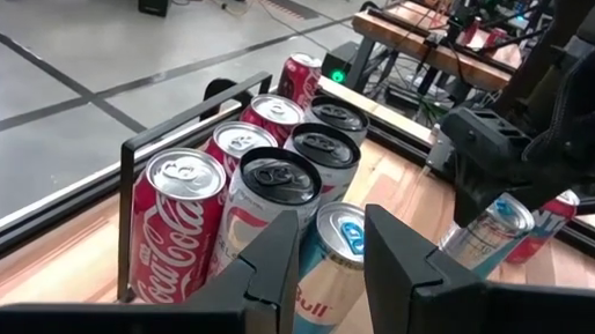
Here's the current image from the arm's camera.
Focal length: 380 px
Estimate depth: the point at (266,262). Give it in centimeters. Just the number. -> 7.1
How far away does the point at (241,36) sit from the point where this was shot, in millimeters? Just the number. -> 3543
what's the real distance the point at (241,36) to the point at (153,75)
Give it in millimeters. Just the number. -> 1311
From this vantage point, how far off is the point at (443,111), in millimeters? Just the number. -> 2732
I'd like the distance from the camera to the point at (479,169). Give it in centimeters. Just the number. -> 28.5
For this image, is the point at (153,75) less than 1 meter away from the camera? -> No.
